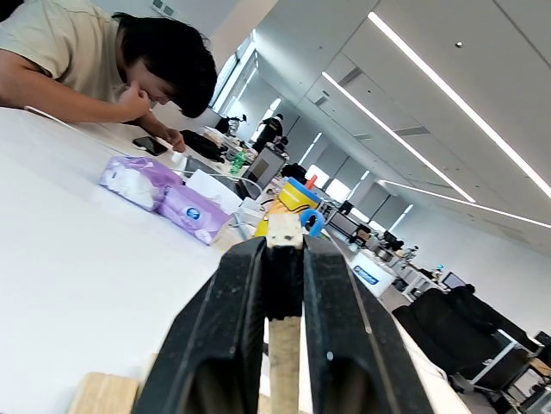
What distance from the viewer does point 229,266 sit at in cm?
7.4

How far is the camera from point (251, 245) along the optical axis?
86 mm

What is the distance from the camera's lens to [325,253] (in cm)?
7.7

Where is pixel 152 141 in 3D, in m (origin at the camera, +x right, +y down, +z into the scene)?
(-0.423, -0.278, 0.862)

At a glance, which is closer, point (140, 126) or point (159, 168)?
point (159, 168)

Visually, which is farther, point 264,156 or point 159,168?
point 264,156

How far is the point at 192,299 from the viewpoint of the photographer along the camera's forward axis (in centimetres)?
6.8

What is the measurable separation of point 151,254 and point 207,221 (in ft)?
0.460

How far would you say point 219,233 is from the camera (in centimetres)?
53.4

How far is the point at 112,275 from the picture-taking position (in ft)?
0.974

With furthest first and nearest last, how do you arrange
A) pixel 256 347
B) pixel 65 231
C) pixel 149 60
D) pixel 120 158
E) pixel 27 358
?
pixel 149 60, pixel 120 158, pixel 65 231, pixel 27 358, pixel 256 347

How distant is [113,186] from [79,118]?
268 mm

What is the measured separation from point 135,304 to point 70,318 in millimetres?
62

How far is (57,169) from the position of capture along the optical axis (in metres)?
0.411

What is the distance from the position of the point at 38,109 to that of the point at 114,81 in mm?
297

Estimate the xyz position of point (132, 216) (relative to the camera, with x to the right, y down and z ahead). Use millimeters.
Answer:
(-247, -15, 434)

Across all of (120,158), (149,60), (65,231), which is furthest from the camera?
(149,60)

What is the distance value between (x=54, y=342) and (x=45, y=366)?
0.069ft

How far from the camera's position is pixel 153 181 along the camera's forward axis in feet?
1.558

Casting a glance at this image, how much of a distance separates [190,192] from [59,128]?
0.320m

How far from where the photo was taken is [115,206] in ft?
1.399

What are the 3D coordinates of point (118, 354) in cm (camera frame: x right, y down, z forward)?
(-13.9, 11.1, 22.4)

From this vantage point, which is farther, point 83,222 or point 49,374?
point 83,222
